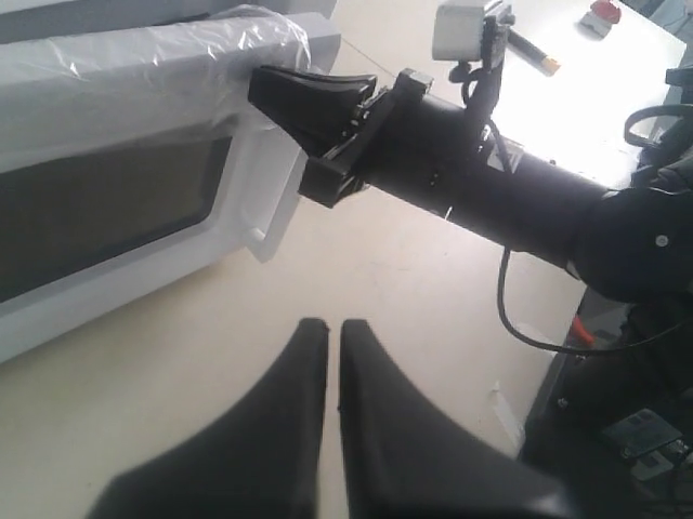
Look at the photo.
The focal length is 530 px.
Is pixel column 423, row 49 less than 20 inches from the camera? True or false?
=> False.
Is pixel column 470, row 261 less than 62 inches from the camera? True or false?
=> True.
Is pixel column 246, row 201 less than 8 inches from the camera? True or false?
=> False.
Is pixel column 592, row 491 less than 10 inches from the camera? True or false?
=> False.
